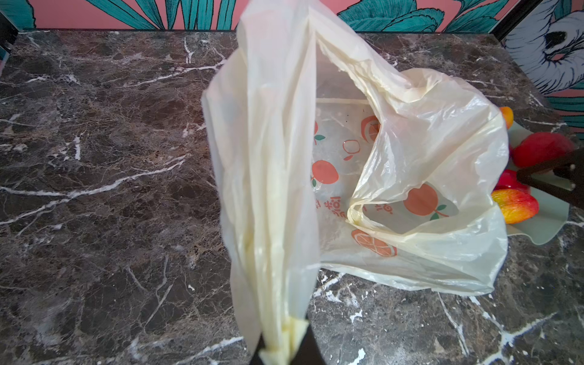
Q1. How far from the camera would you say pixel column 216, row 271 is?
A1. around 26.1cm

Q2. How far from the camera would you say pixel column 383, row 35 is?
A2. around 51.2cm

Q3. How far from the camera would you say pixel column 88, row 164 is?
A3. around 29.3cm

Q4. How far from the camera would you say pixel column 132, row 241 is?
A4. around 26.1cm

Q5. How far from the camera would you say pixel column 391, row 31 is?
A5. around 56.0cm

Q6. How far from the camera would you say pixel column 173, row 342 is?
A6. around 22.8cm

Q7. what depth is pixel column 107, row 165 at
A7. around 29.6cm

